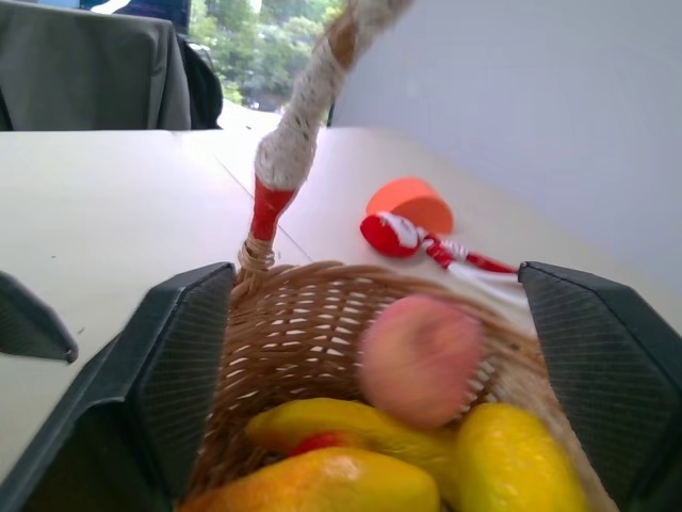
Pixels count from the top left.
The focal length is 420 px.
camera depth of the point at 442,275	0.43 m
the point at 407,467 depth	0.16 m
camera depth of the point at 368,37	0.13 m
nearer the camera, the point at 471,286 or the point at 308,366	the point at 308,366
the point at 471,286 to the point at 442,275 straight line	0.03 m
